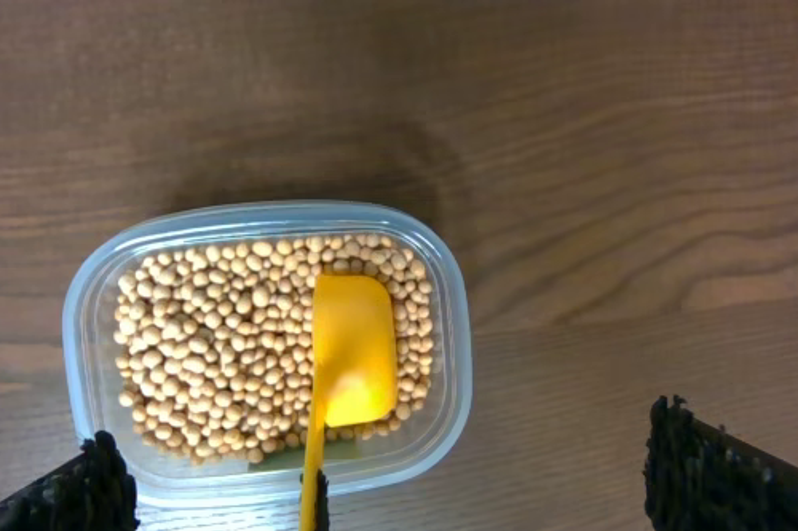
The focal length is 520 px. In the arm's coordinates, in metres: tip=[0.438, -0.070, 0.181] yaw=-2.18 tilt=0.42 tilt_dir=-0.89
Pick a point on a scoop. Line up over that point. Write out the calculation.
Scoop: pixel (351, 319)
Spot straight below the gripper: (335, 365)
Offset right in the picture ~ 0.006 m
Offset up in the picture ~ 0.018 m
Picture right, in the arm's axes = (cos(yaw), sin(yaw)) = (cos(-2.18), sin(-2.18)) = (-0.572, -0.820)
Picture up, in the arm's axes = (-sin(yaw), cos(yaw)) = (0.820, -0.572)
Move = offset right * picture right + offset up * picture up = 0.006 * (-0.572, -0.820) + 0.018 * (0.820, -0.572) = (0.011, -0.015) m
Goal = tip + move = (0.438, -0.070) + (0.011, -0.015) = (0.449, -0.085) m
Distance to move = sqrt(0.011**2 + (-0.015)**2) = 0.019 m
Lined up already (within 0.02 m)? 0.019 < 0.02, so yes
